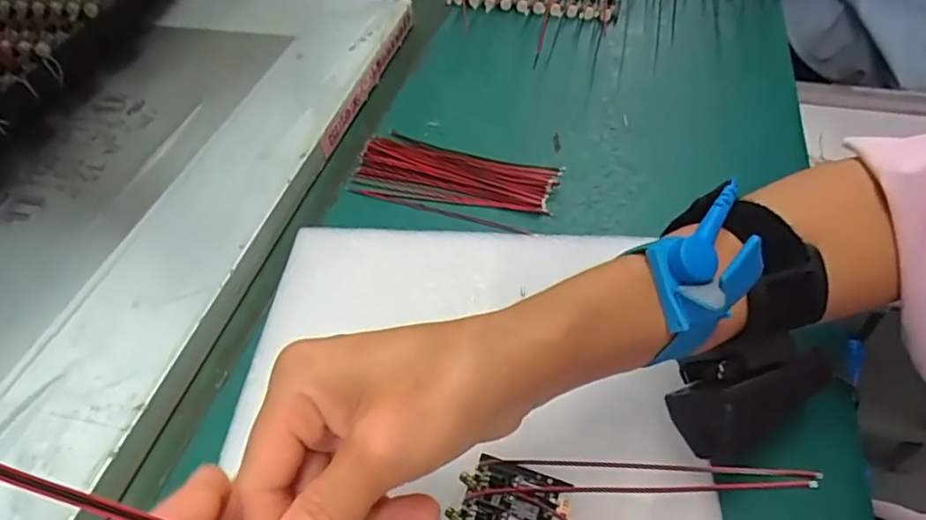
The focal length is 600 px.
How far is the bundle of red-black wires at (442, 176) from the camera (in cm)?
40.4
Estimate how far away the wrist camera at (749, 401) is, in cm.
25.1
